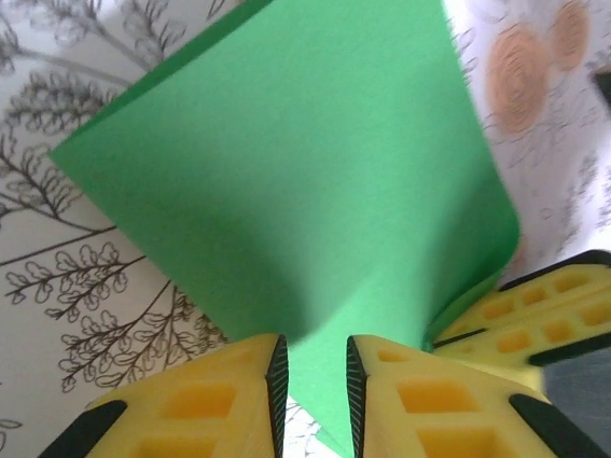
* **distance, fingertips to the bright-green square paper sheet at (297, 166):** 4.2 centimeters
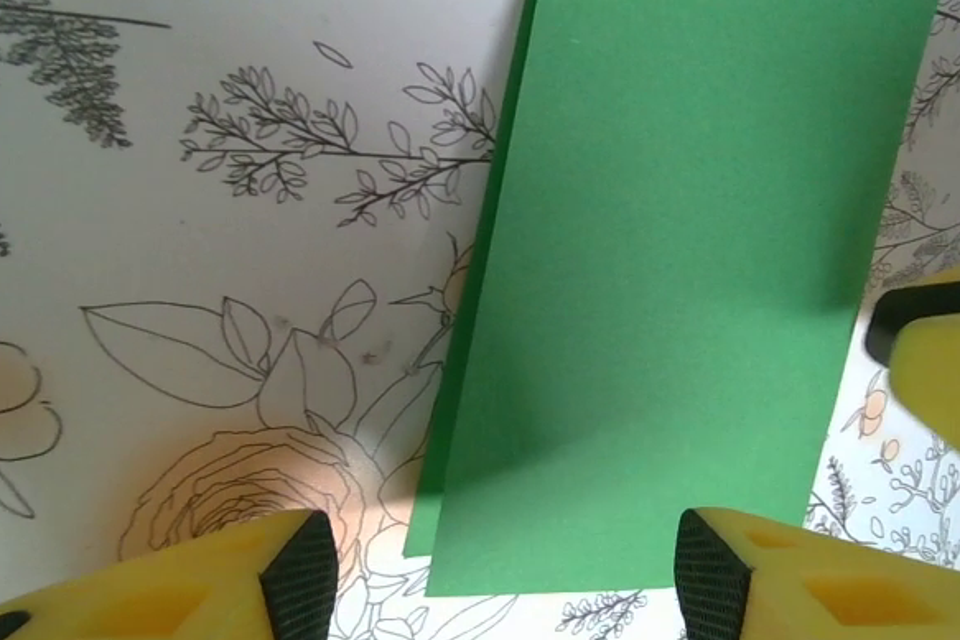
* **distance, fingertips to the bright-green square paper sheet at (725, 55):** 9.4 centimeters
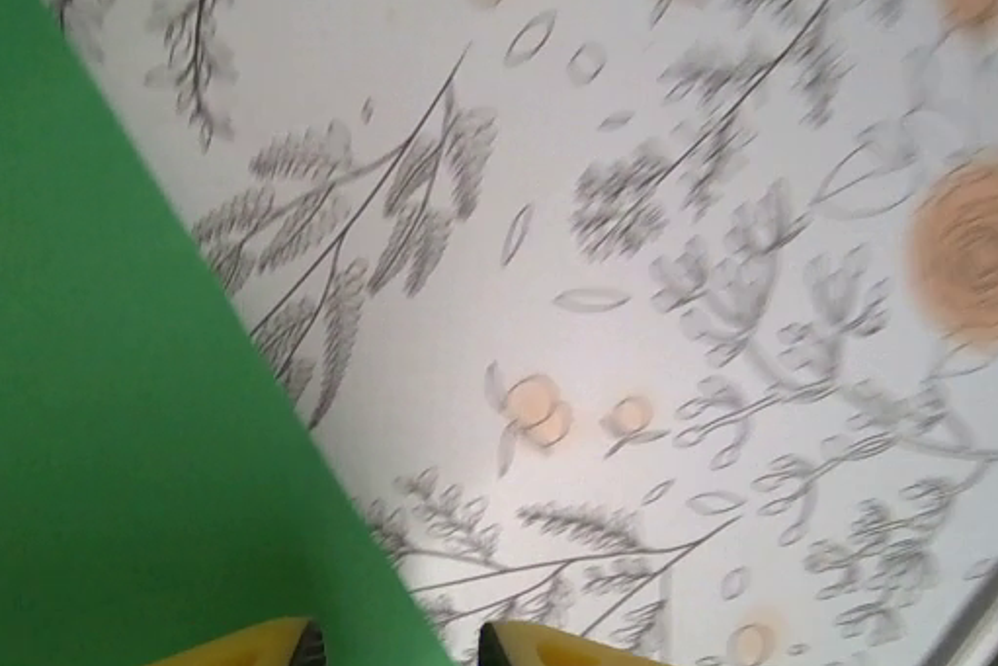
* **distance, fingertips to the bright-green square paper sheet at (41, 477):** 6.3 centimeters
